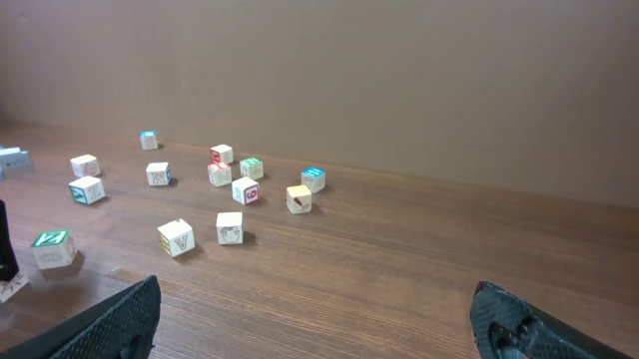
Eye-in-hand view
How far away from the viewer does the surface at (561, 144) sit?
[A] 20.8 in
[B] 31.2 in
[A]
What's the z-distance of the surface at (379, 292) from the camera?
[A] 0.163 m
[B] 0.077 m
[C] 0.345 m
[C]
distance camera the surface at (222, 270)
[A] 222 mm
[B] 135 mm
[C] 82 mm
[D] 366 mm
[D]
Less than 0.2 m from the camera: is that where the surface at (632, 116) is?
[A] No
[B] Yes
[A]
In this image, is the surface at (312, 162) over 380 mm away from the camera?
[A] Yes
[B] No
[A]
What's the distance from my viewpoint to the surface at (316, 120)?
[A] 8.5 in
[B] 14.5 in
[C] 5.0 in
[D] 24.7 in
[D]
